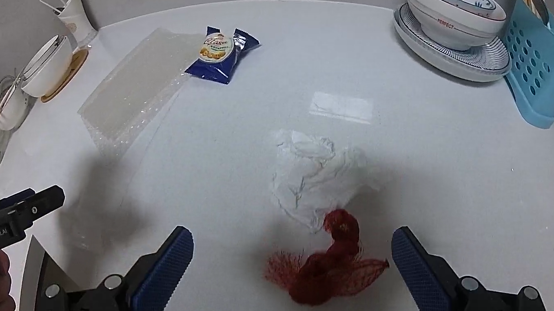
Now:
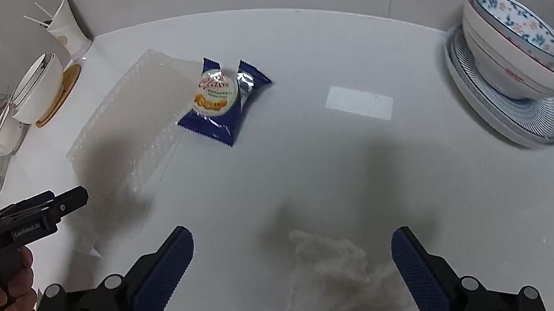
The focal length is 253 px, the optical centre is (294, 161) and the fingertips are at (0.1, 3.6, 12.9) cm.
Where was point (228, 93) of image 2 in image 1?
[226, 47]
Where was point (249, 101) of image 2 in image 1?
[242, 55]
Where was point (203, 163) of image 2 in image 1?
[204, 97]
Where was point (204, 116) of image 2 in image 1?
[207, 63]
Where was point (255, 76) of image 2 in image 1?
[247, 38]
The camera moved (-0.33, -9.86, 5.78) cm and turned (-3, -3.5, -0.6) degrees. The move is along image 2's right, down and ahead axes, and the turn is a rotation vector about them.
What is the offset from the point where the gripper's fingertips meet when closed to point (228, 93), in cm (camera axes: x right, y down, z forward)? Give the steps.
Same point in image 1: (226, 47)
Lens distortion: too large to triangulate
Estimated depth ≈ 24.0 cm
Right of the camera ≈ -6.6 cm
Down from the camera ≈ -6.8 cm
From the fingertips = (right, down, depth) - fingertips = (-6.6, -6.8, 24.0) - (0.1, 3.6, 12.9) = (-6.7, -10.4, 11.1) cm
If I closed now, would that point be between the fingertips? no
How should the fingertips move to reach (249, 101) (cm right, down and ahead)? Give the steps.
Same point in image 1: (242, 55)
Lens distortion: too large to triangulate
Estimated depth ≈ 26.5 cm
Right of the camera ≈ -4.8 cm
Down from the camera ≈ -6.5 cm
From the fingertips = (right, down, depth) - fingertips = (-4.8, -6.5, 26.5) - (0.1, 3.6, 12.9) = (-4.9, -10.1, 13.6) cm
If I closed now, would that point be between the fingertips? no
